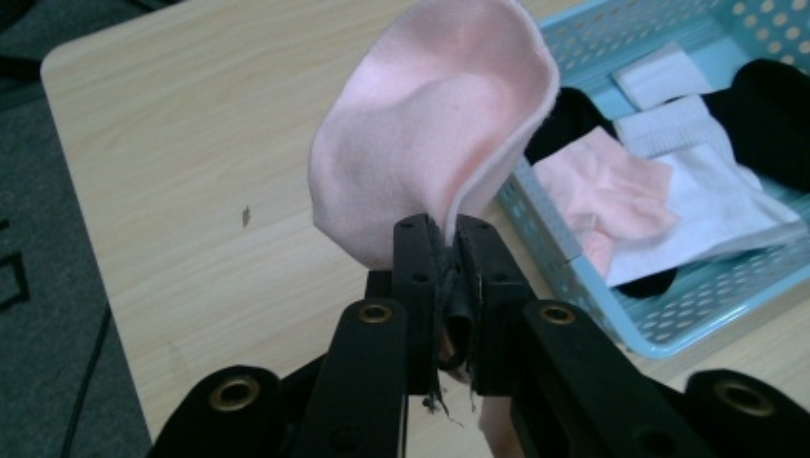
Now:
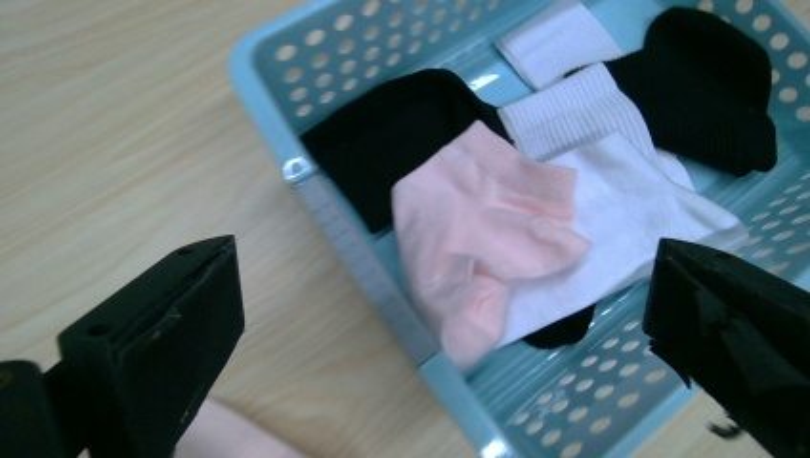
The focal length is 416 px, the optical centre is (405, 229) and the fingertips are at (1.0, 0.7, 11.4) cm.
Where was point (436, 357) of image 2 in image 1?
[582, 257]
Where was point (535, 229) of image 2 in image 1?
[637, 205]
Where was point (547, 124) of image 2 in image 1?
[650, 135]
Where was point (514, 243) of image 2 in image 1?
[620, 214]
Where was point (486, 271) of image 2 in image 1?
[600, 227]
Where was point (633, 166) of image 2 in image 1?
[717, 169]
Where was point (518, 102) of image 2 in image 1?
[629, 117]
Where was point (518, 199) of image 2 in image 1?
[625, 184]
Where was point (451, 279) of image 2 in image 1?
[580, 225]
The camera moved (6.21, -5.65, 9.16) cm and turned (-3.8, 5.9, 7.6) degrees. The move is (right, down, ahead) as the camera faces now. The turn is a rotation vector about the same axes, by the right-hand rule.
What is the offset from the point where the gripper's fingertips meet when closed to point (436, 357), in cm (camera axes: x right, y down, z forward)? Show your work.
Same point in image 1: (582, 257)
Lens distortion: small
Corrected for the turn = (582, 257) rotated by (3.8, -5.9, -7.6) degrees = (534, 209)
Disparity in y = 209 - 357 = -148 px
Pixels from centre = 209 - 229 = -20 px
Depth = (focal length · move down - pixels from centre · move ahead) / disparity = (416 · (-5.65) - (-20) · 9.16) / (-148) = (-2350.4 - (-183.2)) / (-148) = -2167.2 / (-148) = 14.6 cm
Right of the camera = (x - centre x) · depth / focal length = (436 - 405) · 14.6 / 416 = 1.1 cm
Down from the camera = (y - centre y) · depth / focal length = (357 - 229) · 14.6 / 416 = 4.5 cm
Offset = (right, down, depth) - fingertips = (1.1, 4.5, 14.6) - (1.0, 0.7, 11.4) = (0.1, 3.8, 3.2) cm
Between the fingers? no
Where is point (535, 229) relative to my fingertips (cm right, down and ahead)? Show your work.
Same point in image 1: (637, 205)
Lens distortion: small
Corrected for the turn = (637, 205) rotated by (3.8, -5.9, -7.6) degrees = (579, 153)
Disparity in y = 153 - 229 = -76 px
Pixels from centre = 153 - 229 = -76 px
Depth = (focal length · move down - pixels from centre · move ahead) / disparity = (416 · (-5.65) - (-76) · 9.16) / (-76) = (-2350.4 - (-696.16)) / (-76) = -1654.24 / (-76) = 21.8 cm
Right of the camera = (x - centre x) · depth / focal length = (535 - 405) · 21.8 / 416 = 6.8 cm
Down from the camera = (y - centre y) · depth / focal length = (229 - 229) · 21.8 / 416 = 0.0 cm
Offset = (right, down, depth) - fingertips = (6.8, 0.0, 21.8) - (1.0, 0.7, 11.4) = (5.8, -0.7, 10.4) cm
Between the fingers? no
